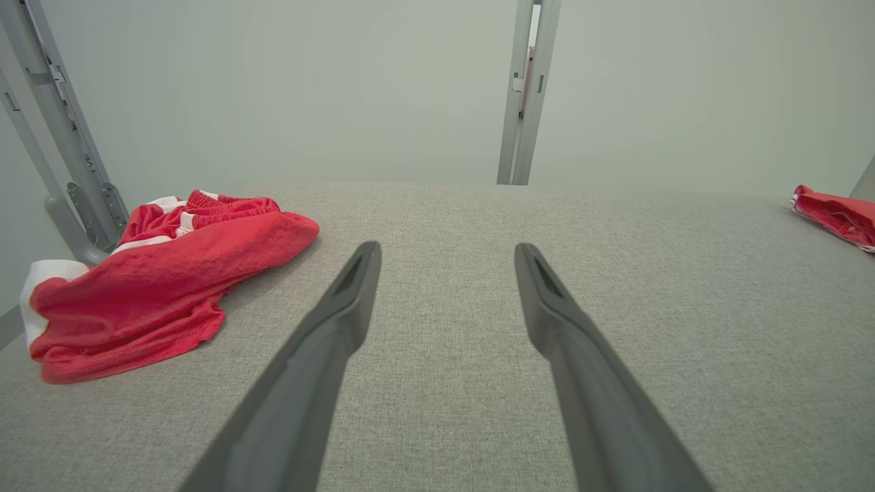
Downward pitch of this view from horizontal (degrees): 38
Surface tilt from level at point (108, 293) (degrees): 88
